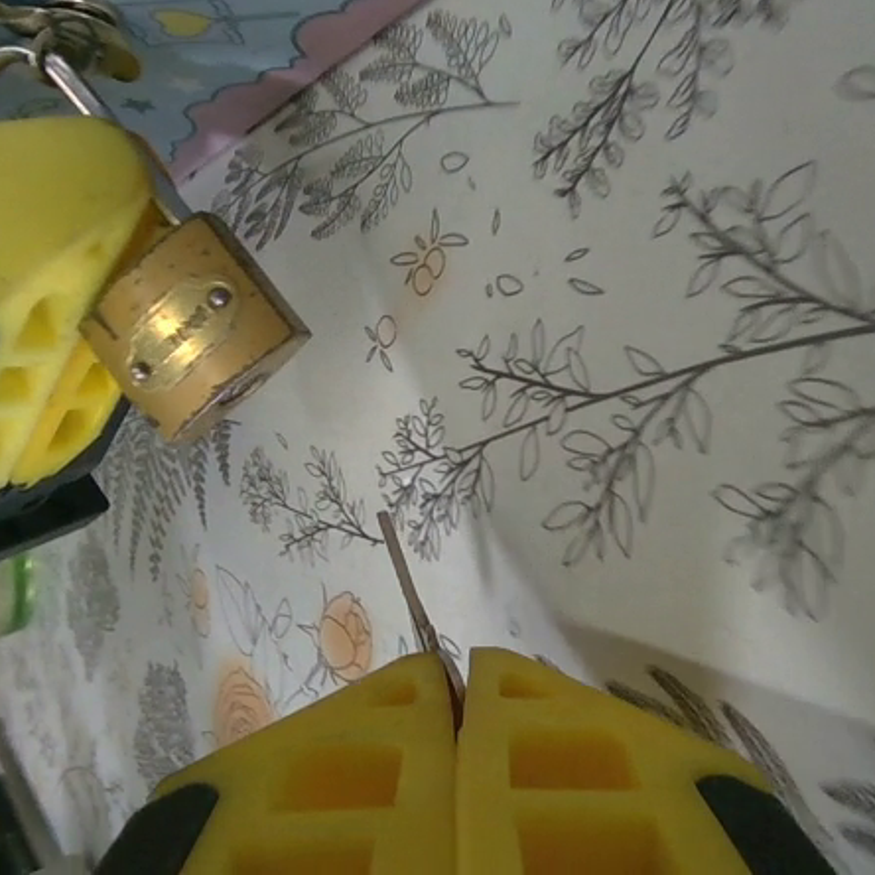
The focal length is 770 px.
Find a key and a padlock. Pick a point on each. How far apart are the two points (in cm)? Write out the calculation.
Key: at (412, 604), depth: about 12.2 cm
Padlock: at (194, 328), depth: about 12.2 cm
Gap in the image plane: about 5.6 cm
Depth gap = 12.2 - 12.2 = 0.0 cm
Straight-line distance = sqrt(gap in the image plane^2 + depth gap^2) = sqrt(5.6^2 + 0.0^2) = 5.6 cm
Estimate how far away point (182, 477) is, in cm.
20.9
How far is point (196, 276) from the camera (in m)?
0.122
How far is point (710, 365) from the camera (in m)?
0.083
